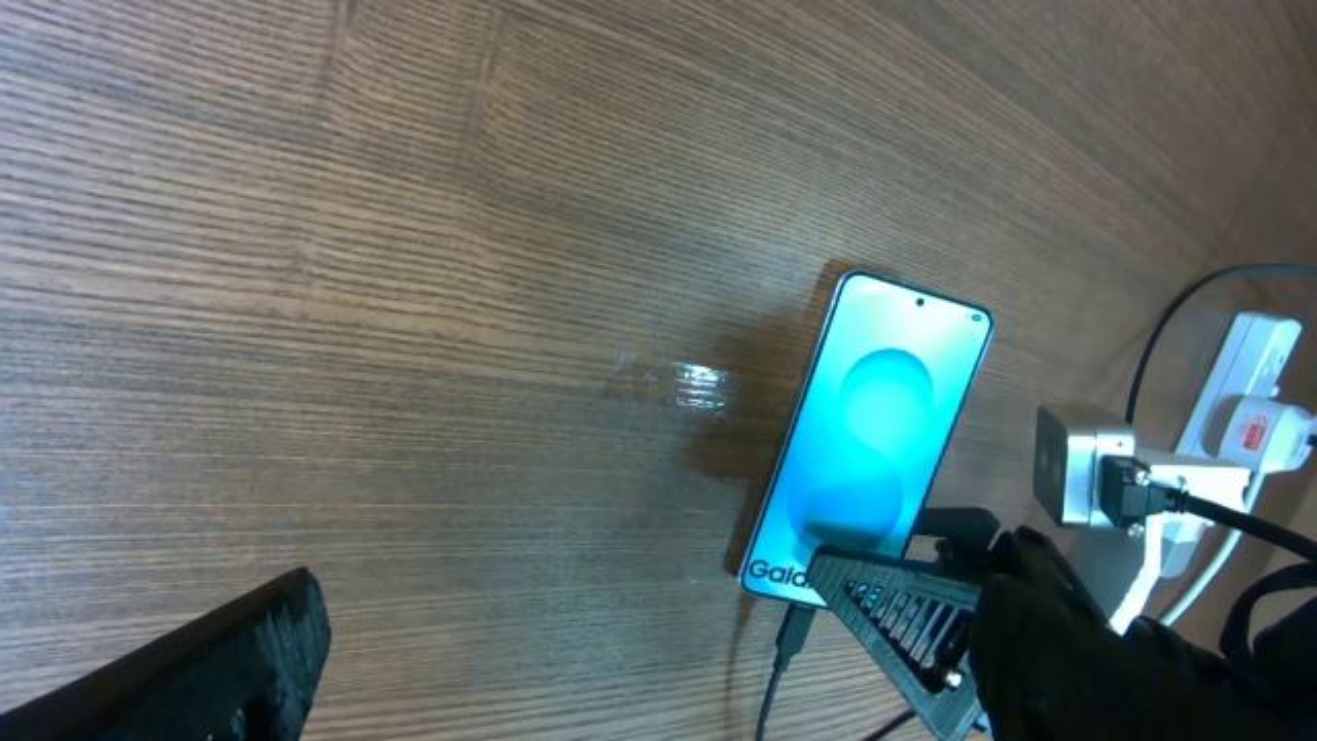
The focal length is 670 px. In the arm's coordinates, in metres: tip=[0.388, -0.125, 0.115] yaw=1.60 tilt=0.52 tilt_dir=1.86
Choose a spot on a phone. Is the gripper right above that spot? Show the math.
Phone: pixel (902, 340)
Where the gripper would land: (449, 361)
Gap right in the image ~ 0.180 m
Gap up in the image ~ -0.013 m, ignoring height (the point only appears above the landing spot because of the viewpoint)
Image right, in the arm's axes = (cos(yaw), sin(yaw)) = (cos(1.60), sin(1.60)) = (-0.029, 1.000)
Image up, in the arm's axes = (-sin(yaw), cos(yaw)) = (-1.000, -0.029)
Move = gap right * image right + gap up * image up = 0.180 * (-0.029, 1.000) + (-0.013) * (-1.000, -0.029) = (0.008, 0.180) m
Target = tip + move = (0.388, -0.125) + (0.008, 0.180) = (0.396, 0.055) m
Length of the move = sqrt(0.008**2 + 0.180**2) = 0.180 m
Lined up (within 0.02 m)? 0.180 >= 0.02, so no
